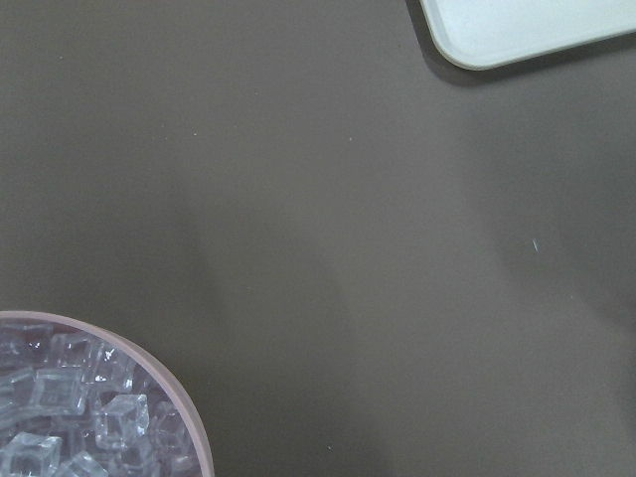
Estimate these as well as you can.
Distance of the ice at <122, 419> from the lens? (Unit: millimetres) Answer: 255 mm or so.
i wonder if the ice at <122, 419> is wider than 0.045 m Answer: no
